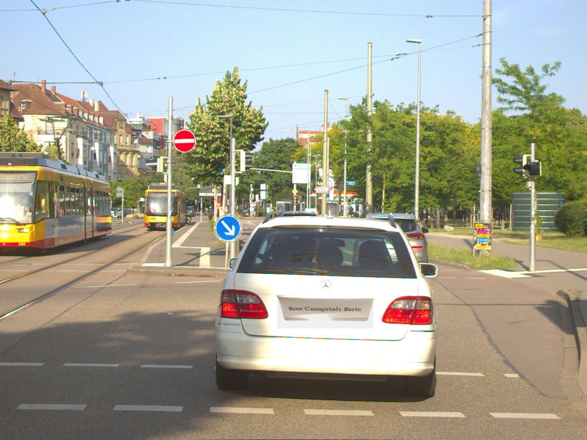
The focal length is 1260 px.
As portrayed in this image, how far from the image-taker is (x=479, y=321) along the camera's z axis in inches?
729

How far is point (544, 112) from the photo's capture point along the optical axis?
198 feet

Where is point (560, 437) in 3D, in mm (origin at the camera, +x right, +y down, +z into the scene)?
(1858, 1505, 8779)

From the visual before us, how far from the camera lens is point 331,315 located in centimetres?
923

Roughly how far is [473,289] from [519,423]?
689 inches

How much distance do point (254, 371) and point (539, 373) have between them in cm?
439

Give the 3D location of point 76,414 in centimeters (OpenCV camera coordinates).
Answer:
(-157, 140, 908)

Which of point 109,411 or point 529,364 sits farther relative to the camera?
point 529,364

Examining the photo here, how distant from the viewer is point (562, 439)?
8.58m

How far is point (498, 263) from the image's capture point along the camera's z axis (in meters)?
36.8

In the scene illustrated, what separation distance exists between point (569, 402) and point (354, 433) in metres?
2.60

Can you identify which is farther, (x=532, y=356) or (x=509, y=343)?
(x=509, y=343)

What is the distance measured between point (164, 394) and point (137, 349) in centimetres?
332

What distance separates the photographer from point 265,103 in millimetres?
46683

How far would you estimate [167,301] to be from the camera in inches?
815

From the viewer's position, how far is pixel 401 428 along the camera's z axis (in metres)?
8.88

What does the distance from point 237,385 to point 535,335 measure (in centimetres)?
763

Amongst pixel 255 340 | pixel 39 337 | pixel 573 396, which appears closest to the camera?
pixel 255 340

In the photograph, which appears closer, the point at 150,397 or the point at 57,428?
the point at 57,428

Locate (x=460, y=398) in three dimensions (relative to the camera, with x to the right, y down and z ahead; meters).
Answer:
(1.41, 1.49, 10.56)

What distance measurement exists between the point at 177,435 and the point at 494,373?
489 centimetres

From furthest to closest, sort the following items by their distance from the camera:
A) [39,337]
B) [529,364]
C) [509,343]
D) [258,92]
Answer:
[258,92] → [509,343] → [39,337] → [529,364]

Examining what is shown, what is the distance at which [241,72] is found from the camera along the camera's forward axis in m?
47.4
